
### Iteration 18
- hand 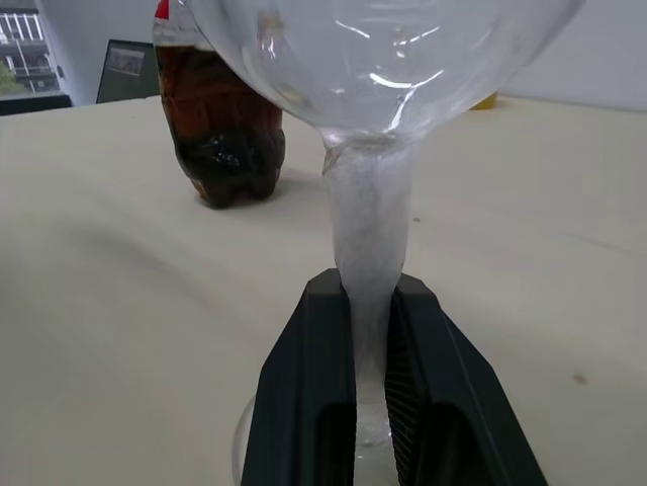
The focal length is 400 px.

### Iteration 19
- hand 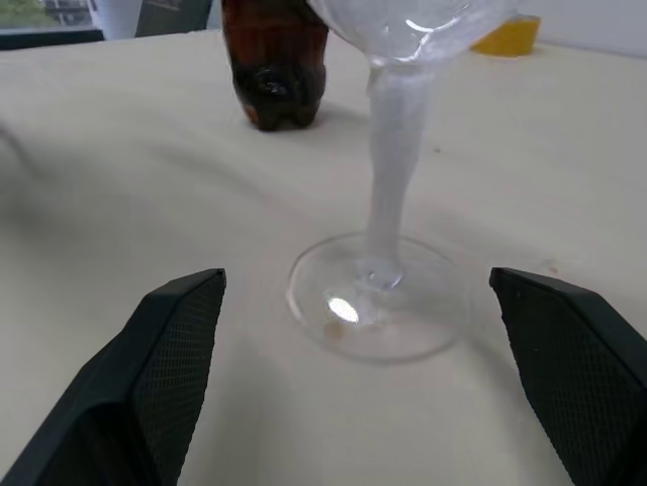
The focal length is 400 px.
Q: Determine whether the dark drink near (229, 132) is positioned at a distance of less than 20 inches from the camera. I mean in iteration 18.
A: yep
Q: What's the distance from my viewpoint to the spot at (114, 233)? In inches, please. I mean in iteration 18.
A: Roughly 9.9 inches.
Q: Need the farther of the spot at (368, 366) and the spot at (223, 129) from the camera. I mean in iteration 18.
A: The spot at (223, 129) is the more distant one.
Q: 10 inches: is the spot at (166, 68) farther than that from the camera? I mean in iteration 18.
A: nope
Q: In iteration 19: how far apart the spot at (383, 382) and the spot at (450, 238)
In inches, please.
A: They're about 3.6 inches apart.
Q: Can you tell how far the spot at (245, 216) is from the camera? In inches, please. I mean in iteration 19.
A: 8.6 inches from the camera.
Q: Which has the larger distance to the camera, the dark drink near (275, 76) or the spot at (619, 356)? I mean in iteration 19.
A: The dark drink near (275, 76) is farther.
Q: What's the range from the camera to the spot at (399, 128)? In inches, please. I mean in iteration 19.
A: Its depth is about 4.2 inches.
